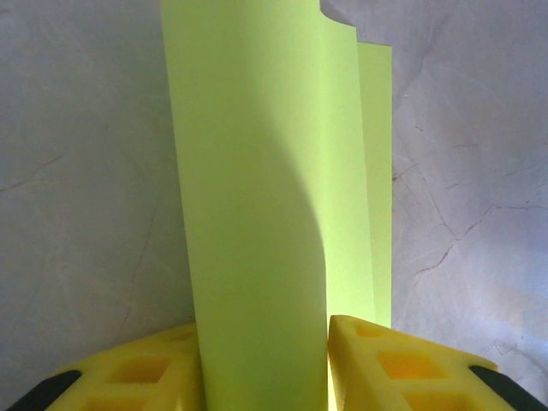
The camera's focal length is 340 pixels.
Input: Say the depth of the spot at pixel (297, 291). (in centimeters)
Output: ~6.5 cm
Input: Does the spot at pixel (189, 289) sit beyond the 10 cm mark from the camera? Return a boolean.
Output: false
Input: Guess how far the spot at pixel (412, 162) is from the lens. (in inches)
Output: ~5.1 in
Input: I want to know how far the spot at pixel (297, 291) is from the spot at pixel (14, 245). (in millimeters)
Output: ~56 mm
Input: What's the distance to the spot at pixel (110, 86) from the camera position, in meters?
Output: ~0.071 m
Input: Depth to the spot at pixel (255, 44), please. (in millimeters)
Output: ~56 mm
